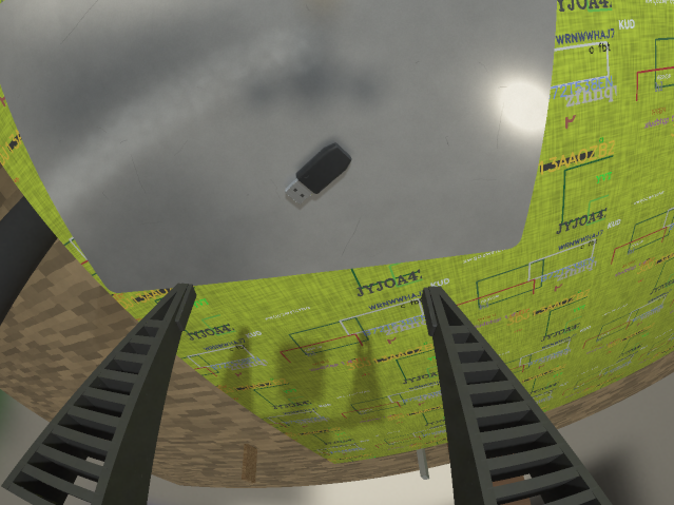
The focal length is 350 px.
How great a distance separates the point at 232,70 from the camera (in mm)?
152

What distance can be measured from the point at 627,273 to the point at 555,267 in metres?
0.112

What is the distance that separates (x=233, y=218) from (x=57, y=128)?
13.4 cm

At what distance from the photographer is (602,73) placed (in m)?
0.148

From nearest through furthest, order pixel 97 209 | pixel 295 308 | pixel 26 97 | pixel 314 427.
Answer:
pixel 26 97 → pixel 97 209 → pixel 295 308 → pixel 314 427

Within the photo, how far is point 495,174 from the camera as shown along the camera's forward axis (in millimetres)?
197

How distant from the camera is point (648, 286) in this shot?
287 millimetres

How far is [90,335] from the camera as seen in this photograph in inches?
63.39

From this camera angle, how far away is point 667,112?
157mm

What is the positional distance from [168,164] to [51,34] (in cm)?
11.3

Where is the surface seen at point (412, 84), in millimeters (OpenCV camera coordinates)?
(39, -86, 161)

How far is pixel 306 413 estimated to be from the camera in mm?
409

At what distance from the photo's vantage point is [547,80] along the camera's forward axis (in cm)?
15.5

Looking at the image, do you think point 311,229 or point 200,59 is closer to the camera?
point 200,59

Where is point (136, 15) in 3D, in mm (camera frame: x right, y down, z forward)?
(-101, -118, 125)

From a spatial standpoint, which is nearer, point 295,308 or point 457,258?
point 457,258

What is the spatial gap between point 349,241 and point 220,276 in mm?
98
